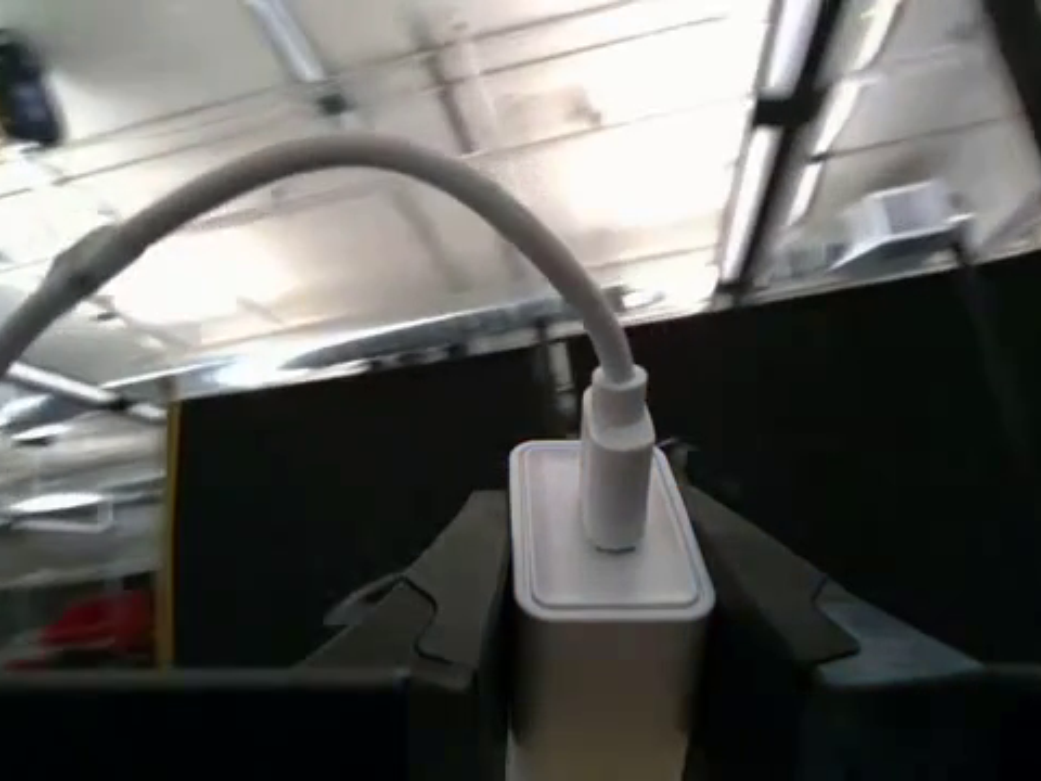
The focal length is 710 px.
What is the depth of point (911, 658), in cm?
5.7
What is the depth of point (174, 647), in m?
1.286
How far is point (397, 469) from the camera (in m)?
1.321
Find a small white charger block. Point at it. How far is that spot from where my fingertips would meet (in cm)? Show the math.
Where the fingertips would meet: at (584, 520), depth ≈ 11.0 cm
Small white charger block: at (612, 606), depth ≈ 7.7 cm
Ahead = object depth − fingertip depth = 7.7 − 11.0 = -3.3 cm
Right of the fingertips ≈ 0.0 cm
Down from the fingertips ≈ 0.4 cm
Straight-line distance = √(ahead² + right² + down²) = √((-3.3)² + 0.0² + 0.4²) = 3.3 cm
